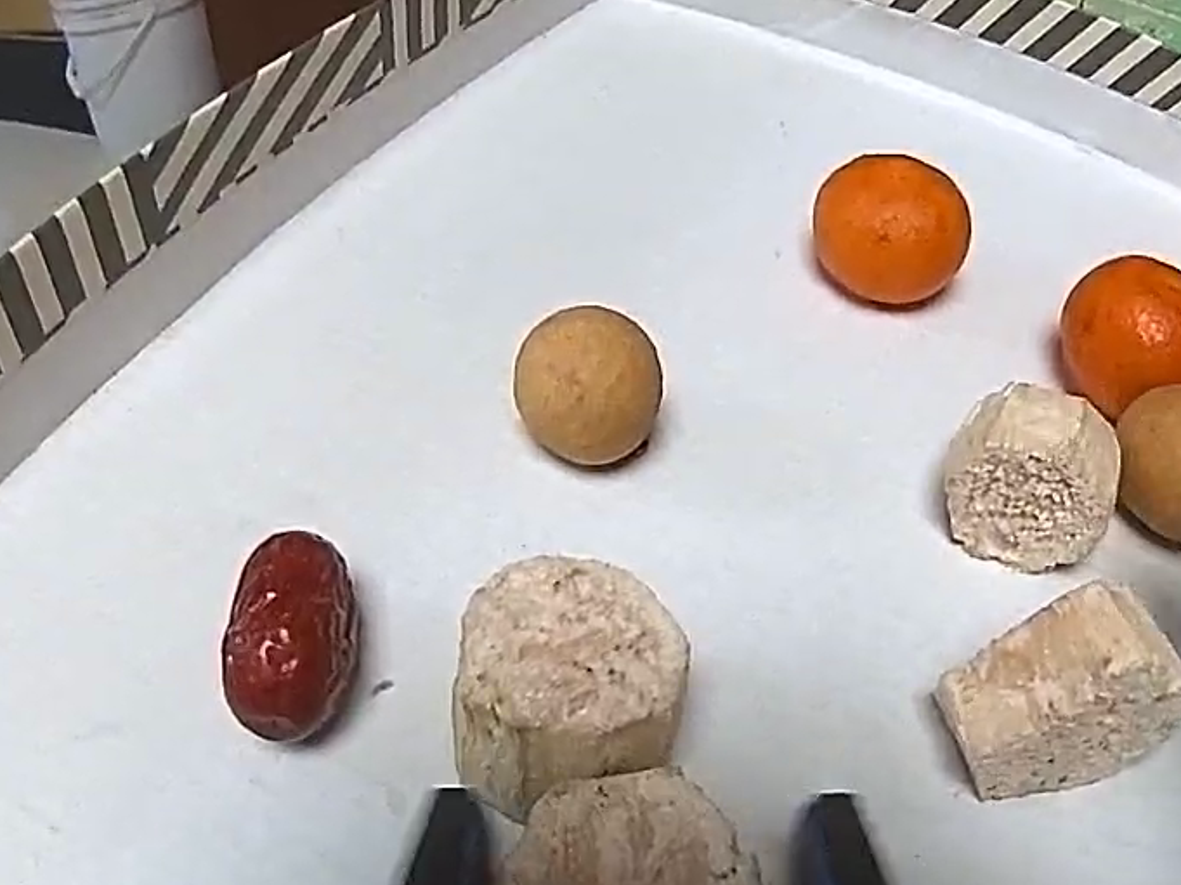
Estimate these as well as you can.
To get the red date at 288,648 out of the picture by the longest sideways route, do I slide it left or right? Right.
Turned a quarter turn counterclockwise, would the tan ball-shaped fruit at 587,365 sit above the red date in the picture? Yes.
